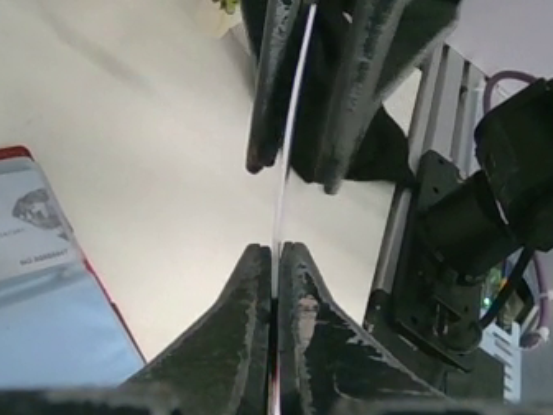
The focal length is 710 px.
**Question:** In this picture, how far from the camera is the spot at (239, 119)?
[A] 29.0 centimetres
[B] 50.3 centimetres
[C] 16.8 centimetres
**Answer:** [B] 50.3 centimetres

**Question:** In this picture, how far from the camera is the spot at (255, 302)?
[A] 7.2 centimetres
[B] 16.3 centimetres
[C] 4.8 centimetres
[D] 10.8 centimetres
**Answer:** [D] 10.8 centimetres

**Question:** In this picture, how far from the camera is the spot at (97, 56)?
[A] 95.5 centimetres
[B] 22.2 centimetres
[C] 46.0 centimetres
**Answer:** [C] 46.0 centimetres

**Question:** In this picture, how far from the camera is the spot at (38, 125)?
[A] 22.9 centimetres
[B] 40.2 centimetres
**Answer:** [B] 40.2 centimetres

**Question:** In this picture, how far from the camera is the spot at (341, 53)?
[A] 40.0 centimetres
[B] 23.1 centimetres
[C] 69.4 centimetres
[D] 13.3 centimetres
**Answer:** [D] 13.3 centimetres

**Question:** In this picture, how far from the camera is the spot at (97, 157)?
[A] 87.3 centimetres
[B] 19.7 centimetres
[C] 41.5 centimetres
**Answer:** [C] 41.5 centimetres

